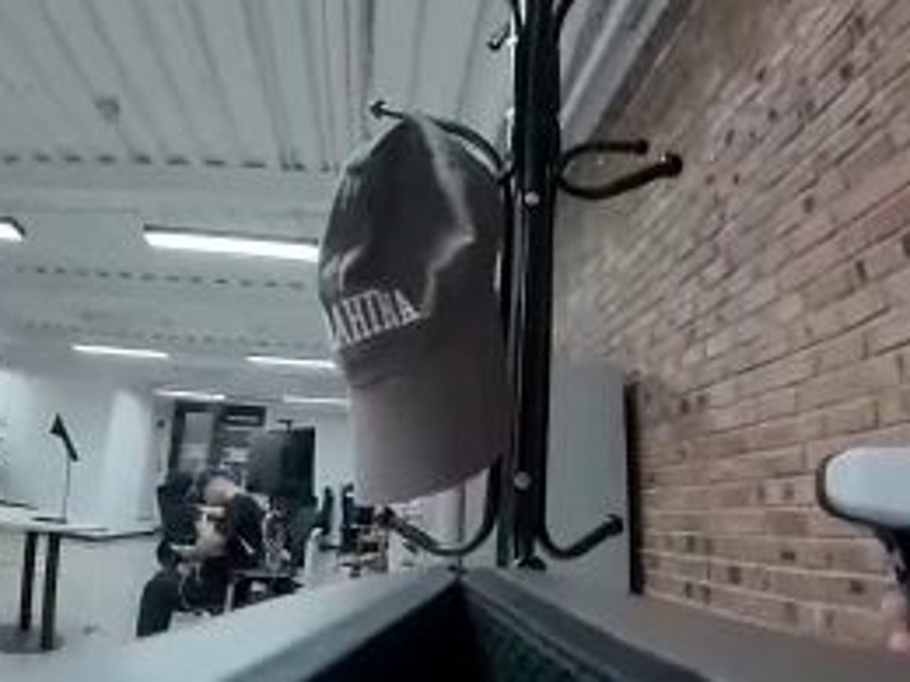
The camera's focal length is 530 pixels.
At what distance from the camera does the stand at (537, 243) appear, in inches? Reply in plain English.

The distance from the camera to the stand at (537, 243) is 18.0 inches.

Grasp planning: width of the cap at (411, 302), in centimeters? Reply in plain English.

The width of the cap at (411, 302) is 11.7 centimeters.

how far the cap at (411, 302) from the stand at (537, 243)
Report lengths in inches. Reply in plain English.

The segment joining the cap at (411, 302) and the stand at (537, 243) has a length of 7.0 inches.

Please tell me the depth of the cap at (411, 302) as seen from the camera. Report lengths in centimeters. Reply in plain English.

The cap at (411, 302) lies at roughly 32.1 centimeters from the camera.

